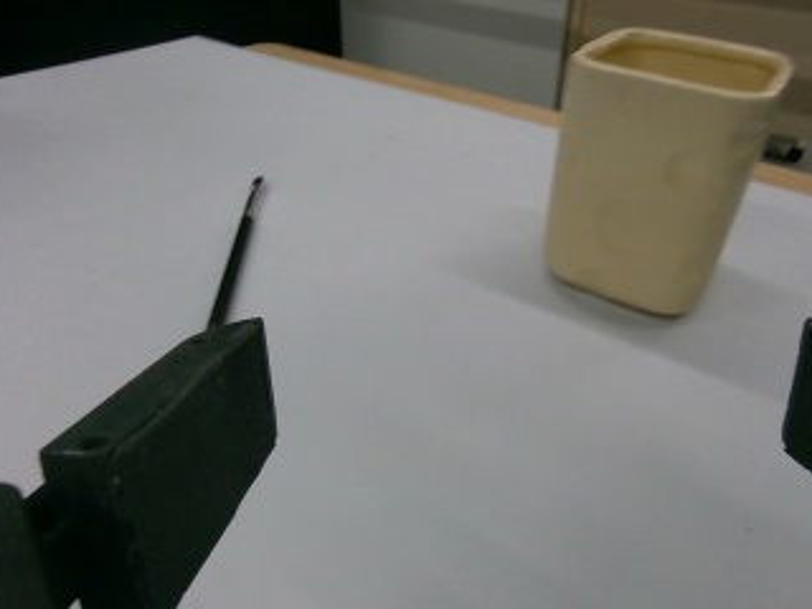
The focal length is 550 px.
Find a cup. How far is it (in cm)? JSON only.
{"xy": [671, 95], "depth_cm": 20.2}
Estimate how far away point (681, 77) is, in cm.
26.8
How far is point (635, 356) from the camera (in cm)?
24.3
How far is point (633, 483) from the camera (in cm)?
19.2
